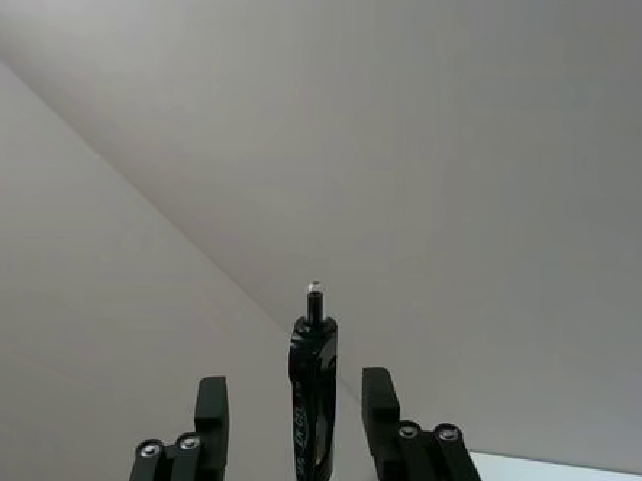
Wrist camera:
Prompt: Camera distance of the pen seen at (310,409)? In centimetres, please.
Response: 16.0 centimetres

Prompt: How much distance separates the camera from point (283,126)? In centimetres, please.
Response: 46.6 centimetres

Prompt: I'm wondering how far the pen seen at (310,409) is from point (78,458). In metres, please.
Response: 0.645 metres

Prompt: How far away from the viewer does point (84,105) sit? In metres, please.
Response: 0.710 metres

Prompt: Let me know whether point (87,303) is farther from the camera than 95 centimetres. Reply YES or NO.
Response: NO

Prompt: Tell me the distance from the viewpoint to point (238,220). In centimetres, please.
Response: 66.6 centimetres

